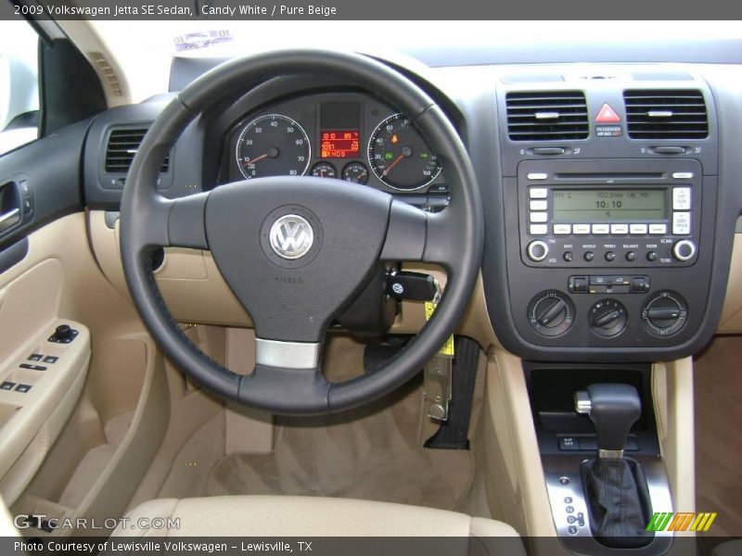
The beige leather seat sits 107.2 cm from the camera.
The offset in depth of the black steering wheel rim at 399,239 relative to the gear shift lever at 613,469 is -15.7 cm.
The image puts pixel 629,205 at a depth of 115.2 cm.
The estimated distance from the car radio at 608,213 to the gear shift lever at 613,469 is 30.5 cm.
